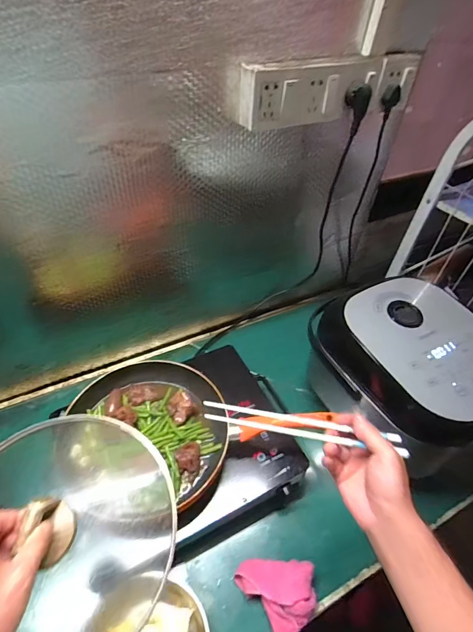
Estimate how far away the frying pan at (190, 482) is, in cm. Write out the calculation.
Edge pixels: (84, 389), (211, 498)
Physical span ≈ 29.5 cm
Span in pixels = √((211 − 84)² + (498 − 389)²) = 167 px
Focal length ≈ 360 px
Distance = focal length × physical span ÷ span in pixels = 360 × 29.5 ÷ 167 = 63.6 cm
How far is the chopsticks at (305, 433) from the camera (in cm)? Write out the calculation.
Edge pixels: (205, 414), (407, 450)
Physical span ≈ 25.5 cm
Span in pixels = √((407 − 205)² + (450 − 414)²) = 205 px
Distance = focal length × physical span ÷ span in pixels = 360 × 25.5 ÷ 205 = 44.8 cm
